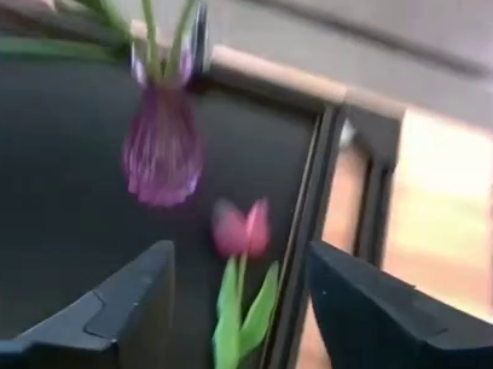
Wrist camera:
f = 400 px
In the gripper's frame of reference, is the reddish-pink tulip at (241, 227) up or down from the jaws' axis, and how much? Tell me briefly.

Go 8.2 cm down.

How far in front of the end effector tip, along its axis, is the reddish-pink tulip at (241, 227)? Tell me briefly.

19.4 cm in the pointing direction.

